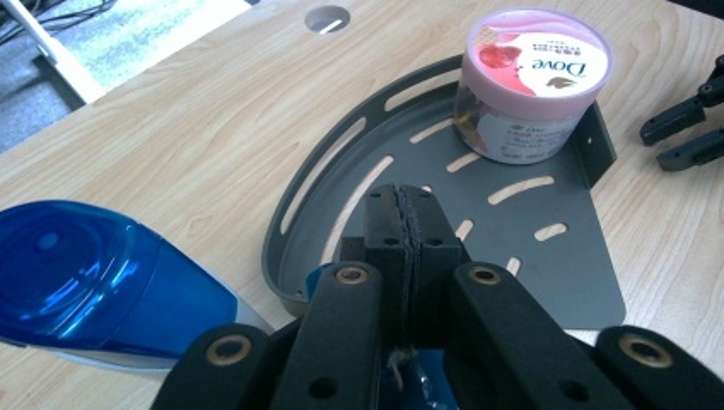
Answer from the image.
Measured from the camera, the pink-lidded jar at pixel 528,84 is 23.5 centimetres away.
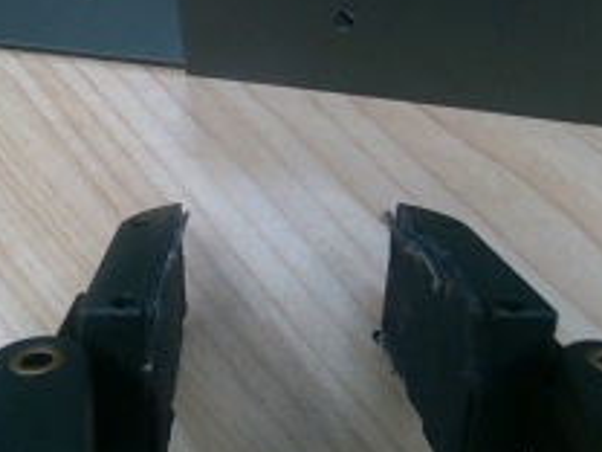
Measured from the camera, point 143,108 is 13.4 centimetres away.
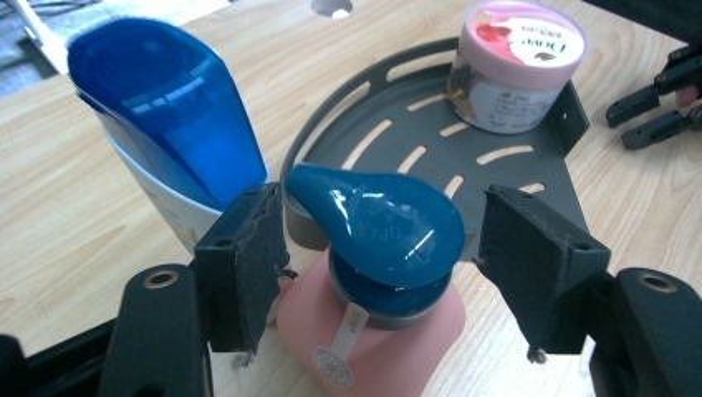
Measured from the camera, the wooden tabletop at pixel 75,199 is 26.0 centimetres away.
